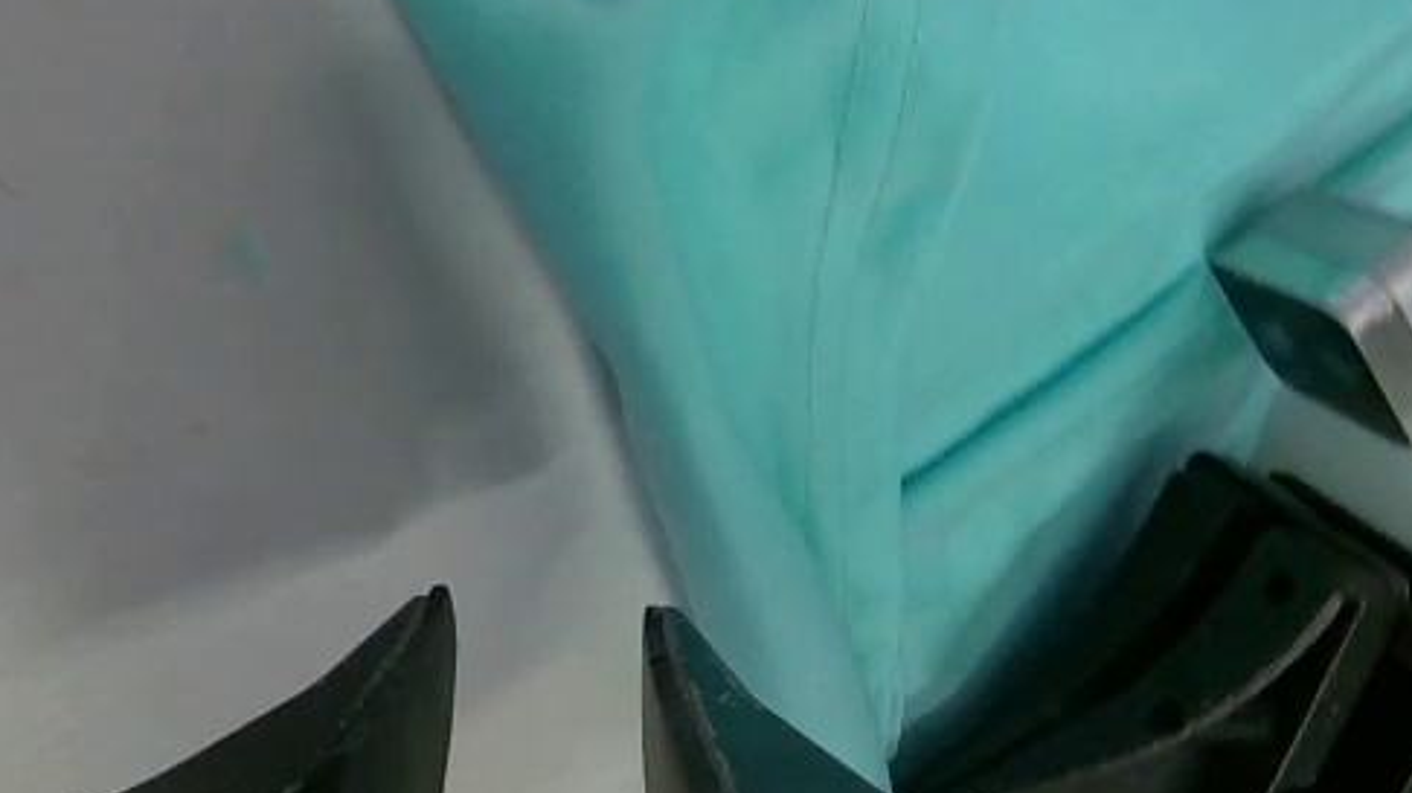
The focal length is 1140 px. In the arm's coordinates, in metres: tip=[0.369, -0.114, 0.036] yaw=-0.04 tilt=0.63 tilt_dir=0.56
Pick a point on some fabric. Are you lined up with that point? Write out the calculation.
Fabric: pixel (875, 100)
Where the gripper would land if it went straight down: (460, 531)
Offset right in the picture ~ 0.066 m
Offset up in the picture ~ 0.057 m
Picture right, in the arm's axes = (cos(yaw), sin(yaw)) = (cos(-0.04), sin(-0.04)) = (0.999, -0.040)
Picture up, in the arm's axes = (-sin(yaw), cos(yaw)) = (0.040, 0.999)
Move = offset right * picture right + offset up * picture up = 0.066 * (0.999, -0.040) + 0.057 * (0.040, 0.999) = (0.068, 0.054) m
Target = tip + move = (0.369, -0.114) + (0.068, 0.054) = (0.437, -0.060) m
Length of the move = sqrt(0.068**2 + 0.054**2) = 0.087 m
Lined up (within 0.02 m)? 0.087 >= 0.02, so no
